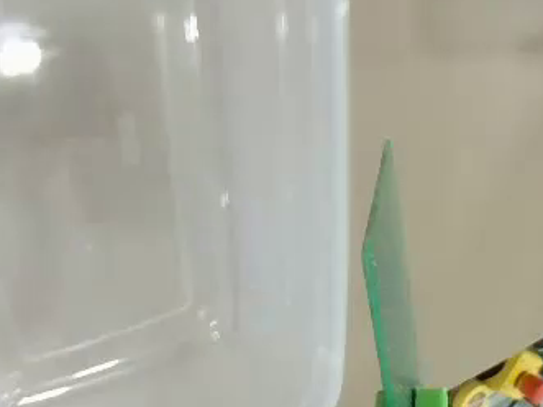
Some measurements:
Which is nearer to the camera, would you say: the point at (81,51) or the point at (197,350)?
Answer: The point at (81,51).
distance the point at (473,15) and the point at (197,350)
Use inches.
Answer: Roughly 12.3 in.
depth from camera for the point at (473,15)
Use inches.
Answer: Roughly 16.4 in.
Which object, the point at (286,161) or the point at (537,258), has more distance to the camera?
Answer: The point at (537,258).
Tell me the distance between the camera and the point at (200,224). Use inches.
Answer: Roughly 14.2 in.
